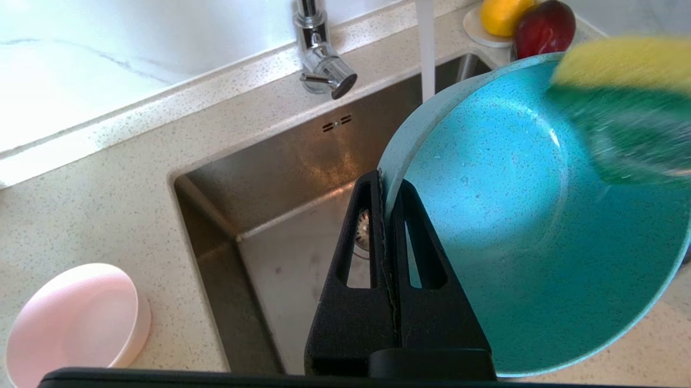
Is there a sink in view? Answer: Yes, there is a metal sink set into the counter.
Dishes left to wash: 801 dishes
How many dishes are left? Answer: 801 dishes
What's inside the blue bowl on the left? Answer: The bowl on the left is pink.
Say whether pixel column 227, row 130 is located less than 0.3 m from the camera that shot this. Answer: no
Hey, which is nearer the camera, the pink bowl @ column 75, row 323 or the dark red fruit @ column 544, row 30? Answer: pink bowl
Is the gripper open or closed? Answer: Closed on a bowl's rim.
